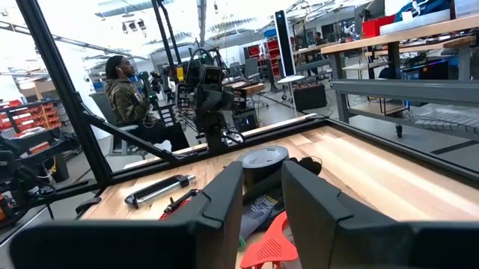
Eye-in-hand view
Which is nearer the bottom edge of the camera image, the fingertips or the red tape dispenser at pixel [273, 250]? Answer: The red tape dispenser at pixel [273, 250] is nearer the bottom of the camera image than the fingertips.
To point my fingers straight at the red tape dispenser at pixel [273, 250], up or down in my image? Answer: Move the hand down.
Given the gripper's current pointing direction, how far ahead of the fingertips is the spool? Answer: Close to 37.5 centimetres.
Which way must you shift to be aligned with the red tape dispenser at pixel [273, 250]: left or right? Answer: Easy: right.
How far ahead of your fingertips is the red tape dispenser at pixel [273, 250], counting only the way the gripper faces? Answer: Approx. 10.1 centimetres.
